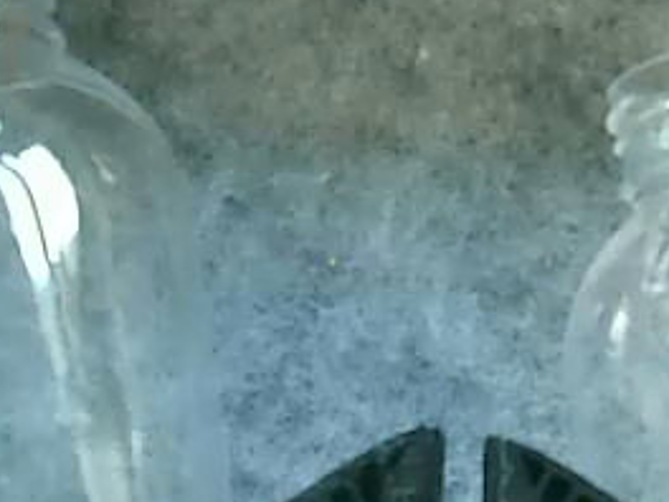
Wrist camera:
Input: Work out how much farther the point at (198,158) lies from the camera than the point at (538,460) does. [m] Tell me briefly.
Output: 0.028 m more distance.
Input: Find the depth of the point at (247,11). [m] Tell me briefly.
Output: Maybe 0.149 m.
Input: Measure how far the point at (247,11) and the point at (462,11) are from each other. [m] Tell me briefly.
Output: Roughly 0.027 m in a straight line.
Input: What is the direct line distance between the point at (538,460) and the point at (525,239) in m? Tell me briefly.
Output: Estimated: 0.032 m.
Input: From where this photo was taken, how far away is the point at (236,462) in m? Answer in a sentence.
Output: It's 0.140 m away.
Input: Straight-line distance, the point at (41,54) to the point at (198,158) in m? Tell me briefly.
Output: Straight line: 0.022 m.
